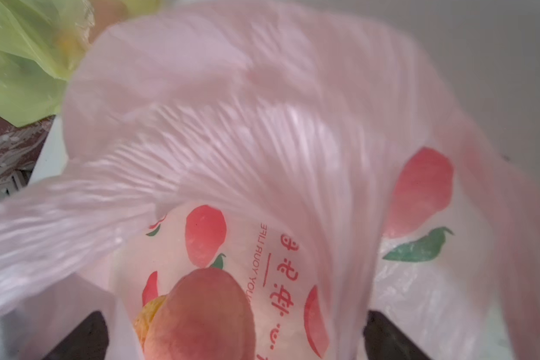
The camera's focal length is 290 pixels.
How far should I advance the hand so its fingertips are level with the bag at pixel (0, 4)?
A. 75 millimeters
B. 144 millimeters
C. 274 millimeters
C. 274 millimeters
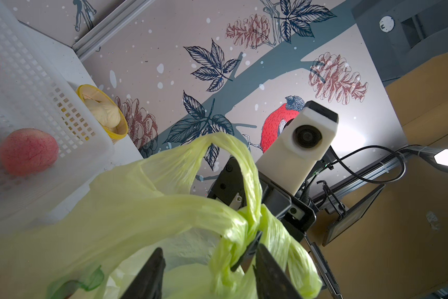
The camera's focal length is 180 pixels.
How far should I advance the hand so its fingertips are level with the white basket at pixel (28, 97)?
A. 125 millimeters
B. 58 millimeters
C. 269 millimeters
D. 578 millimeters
C. 269 millimeters
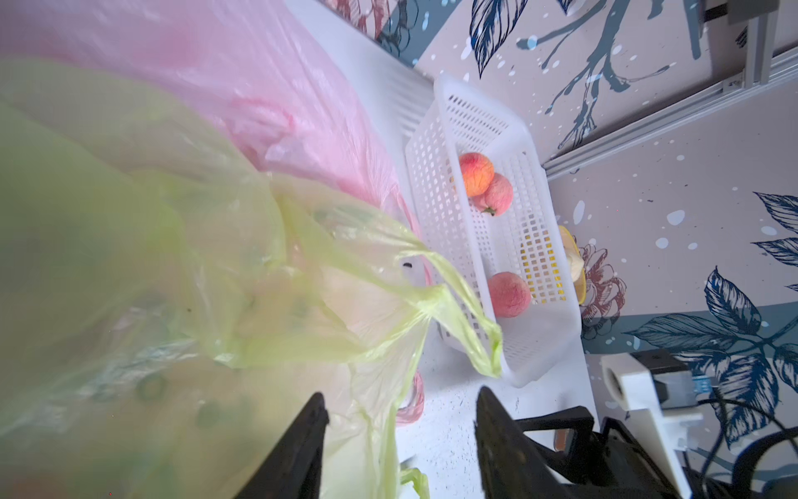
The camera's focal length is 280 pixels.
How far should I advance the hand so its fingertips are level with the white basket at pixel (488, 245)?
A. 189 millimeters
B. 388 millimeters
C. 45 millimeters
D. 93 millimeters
B. 388 millimeters
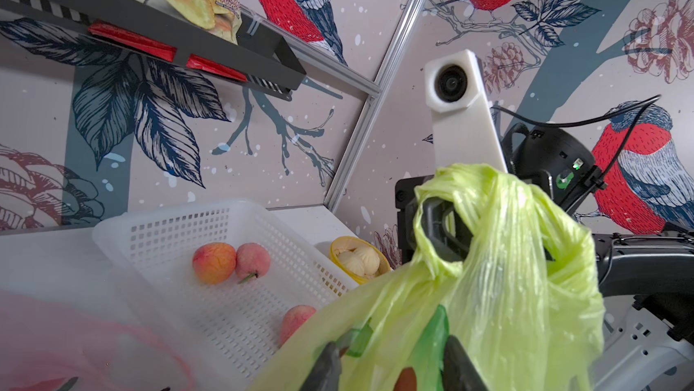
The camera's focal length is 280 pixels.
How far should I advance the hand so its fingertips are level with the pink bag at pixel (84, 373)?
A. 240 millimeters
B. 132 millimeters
B. 132 millimeters
